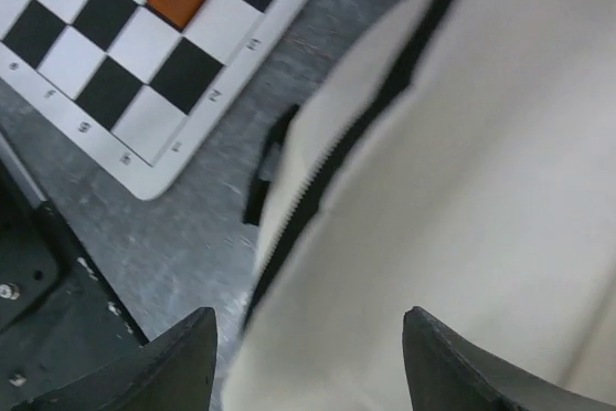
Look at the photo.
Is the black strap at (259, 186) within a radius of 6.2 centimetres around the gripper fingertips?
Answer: no
